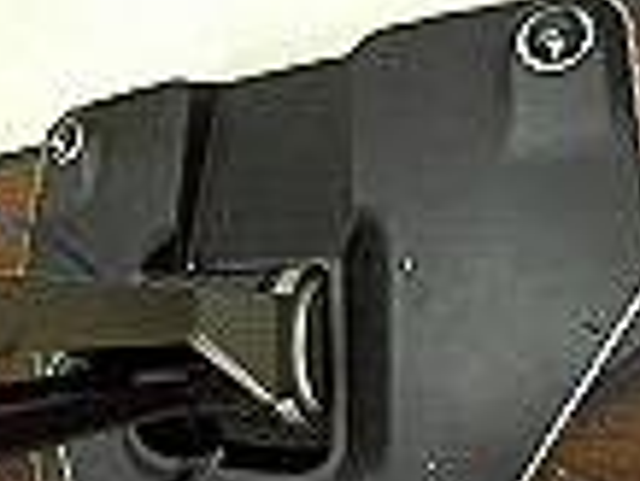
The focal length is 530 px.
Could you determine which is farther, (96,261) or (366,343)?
(96,261)

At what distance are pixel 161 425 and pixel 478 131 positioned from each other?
393 millimetres

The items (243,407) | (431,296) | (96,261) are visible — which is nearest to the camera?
(243,407)

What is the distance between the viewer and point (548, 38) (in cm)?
43.0

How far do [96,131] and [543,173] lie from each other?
1.609ft

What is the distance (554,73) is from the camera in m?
0.431

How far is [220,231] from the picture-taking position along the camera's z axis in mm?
555

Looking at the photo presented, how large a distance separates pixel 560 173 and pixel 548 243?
5.7cm

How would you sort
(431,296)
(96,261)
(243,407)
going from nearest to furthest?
(243,407) → (431,296) → (96,261)

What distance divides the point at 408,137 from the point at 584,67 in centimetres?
14.4

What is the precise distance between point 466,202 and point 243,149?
259 millimetres

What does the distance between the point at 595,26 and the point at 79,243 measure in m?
0.543

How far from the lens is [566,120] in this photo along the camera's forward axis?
0.423 meters

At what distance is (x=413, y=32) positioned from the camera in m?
0.486

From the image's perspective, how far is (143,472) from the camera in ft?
1.632

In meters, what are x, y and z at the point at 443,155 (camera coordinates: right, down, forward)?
(0.103, -0.071, 0.451)

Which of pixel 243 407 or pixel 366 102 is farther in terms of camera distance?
pixel 366 102

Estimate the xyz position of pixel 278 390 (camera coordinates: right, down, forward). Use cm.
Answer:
(-2.8, 10.2, 35.7)

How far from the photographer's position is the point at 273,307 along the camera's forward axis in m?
0.360

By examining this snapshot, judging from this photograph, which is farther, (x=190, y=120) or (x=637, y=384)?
(x=190, y=120)

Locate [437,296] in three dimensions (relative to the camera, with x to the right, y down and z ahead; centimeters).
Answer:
(9.3, 4.5, 42.4)

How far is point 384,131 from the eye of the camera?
0.474 meters

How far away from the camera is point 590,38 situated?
0.422 meters
